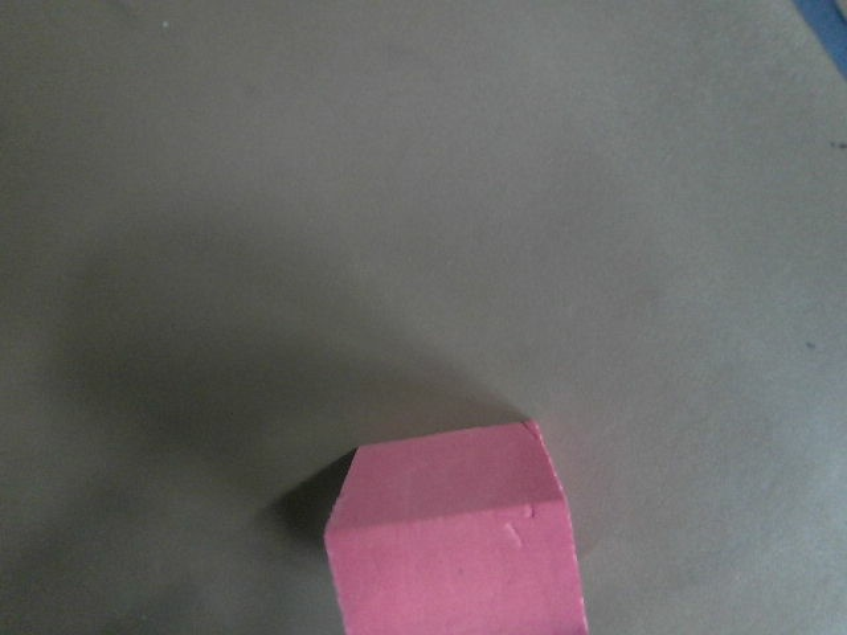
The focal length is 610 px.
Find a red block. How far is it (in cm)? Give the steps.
Location: (447, 539)
Endpoints: (330, 560), (570, 525)
Span in the image = sqrt((570 - 330)^2 + (560 - 525)^2) = 243 px
Actual span: about 6.0 cm
Depth = focal length * actual span / span in the image = 610 * 6.0 / 243 = 15.1 cm
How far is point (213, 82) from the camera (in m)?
0.195
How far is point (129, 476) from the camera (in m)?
0.216
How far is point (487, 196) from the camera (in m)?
0.197
